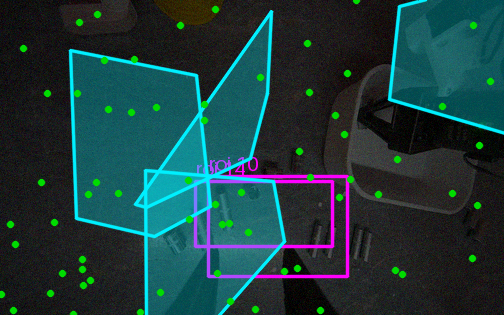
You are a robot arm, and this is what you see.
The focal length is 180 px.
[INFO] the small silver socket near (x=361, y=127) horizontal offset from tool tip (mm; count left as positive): -182
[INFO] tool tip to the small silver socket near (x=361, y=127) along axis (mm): 217
